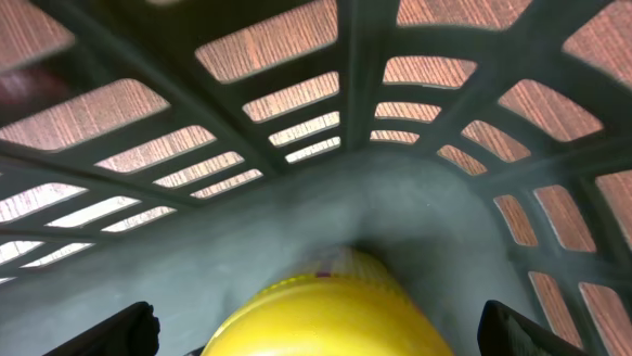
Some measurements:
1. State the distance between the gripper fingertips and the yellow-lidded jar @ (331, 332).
about 4.1 cm
